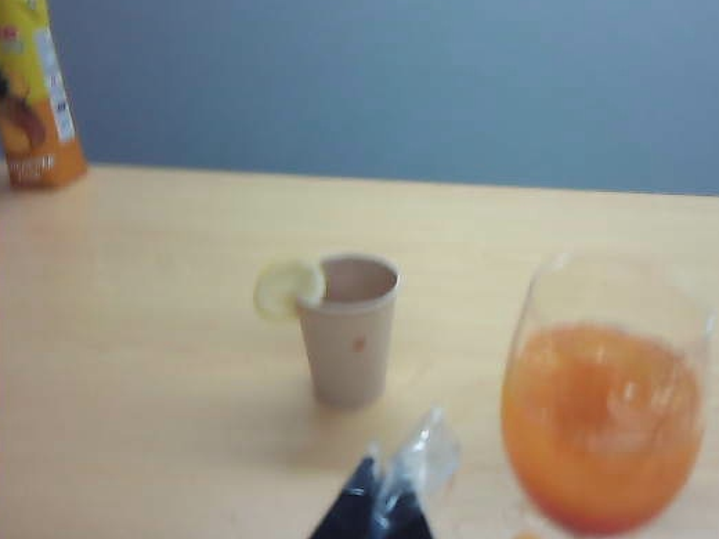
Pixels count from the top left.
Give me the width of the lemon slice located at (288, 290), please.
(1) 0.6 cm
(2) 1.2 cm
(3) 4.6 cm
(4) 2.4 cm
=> 3
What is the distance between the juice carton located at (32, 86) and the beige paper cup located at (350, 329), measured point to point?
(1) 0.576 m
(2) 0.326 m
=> 1
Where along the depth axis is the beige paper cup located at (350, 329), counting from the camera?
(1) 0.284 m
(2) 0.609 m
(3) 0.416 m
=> 3
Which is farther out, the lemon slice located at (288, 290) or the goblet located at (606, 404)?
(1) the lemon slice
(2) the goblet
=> 1
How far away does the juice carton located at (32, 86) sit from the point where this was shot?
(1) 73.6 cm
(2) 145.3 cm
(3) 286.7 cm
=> 1
